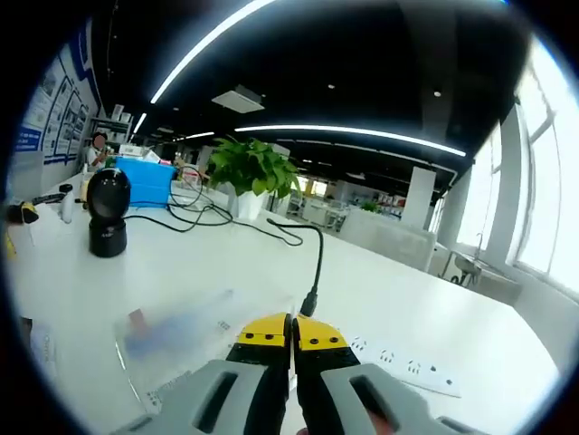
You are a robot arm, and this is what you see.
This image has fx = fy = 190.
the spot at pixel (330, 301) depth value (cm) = 29.9
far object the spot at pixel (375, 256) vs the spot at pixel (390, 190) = spot at pixel (390, 190)
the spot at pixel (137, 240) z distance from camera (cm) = 27.7
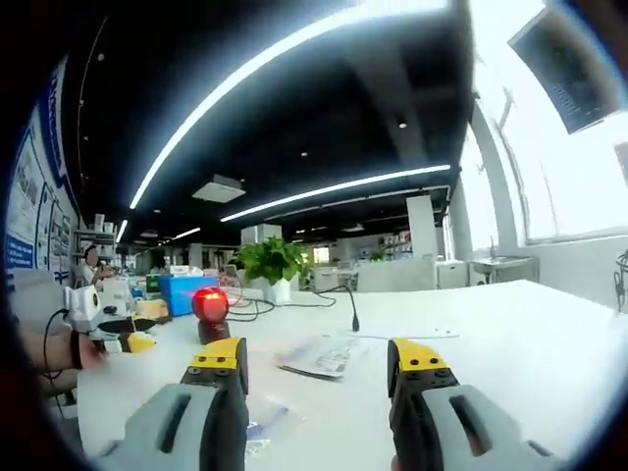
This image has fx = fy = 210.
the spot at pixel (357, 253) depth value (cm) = 540.2
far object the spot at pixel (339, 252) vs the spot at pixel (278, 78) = spot at pixel (339, 252)
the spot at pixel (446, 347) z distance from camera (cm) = 31.0
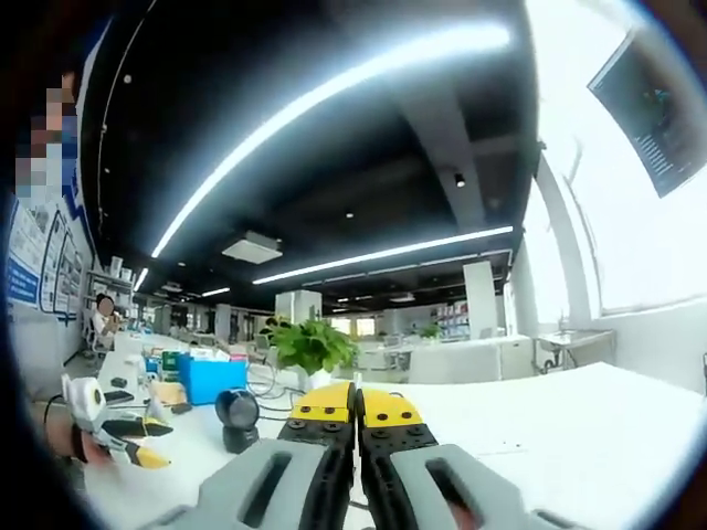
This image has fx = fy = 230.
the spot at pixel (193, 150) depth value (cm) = 186.1
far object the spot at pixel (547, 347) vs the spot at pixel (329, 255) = spot at pixel (329, 255)
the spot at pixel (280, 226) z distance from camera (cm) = 358.3
